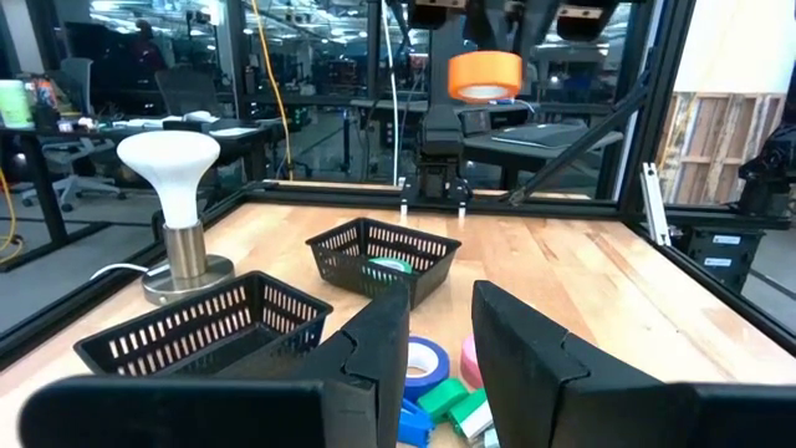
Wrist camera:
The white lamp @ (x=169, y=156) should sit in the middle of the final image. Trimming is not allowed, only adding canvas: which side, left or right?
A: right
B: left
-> B
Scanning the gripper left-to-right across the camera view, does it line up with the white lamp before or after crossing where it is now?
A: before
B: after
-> A
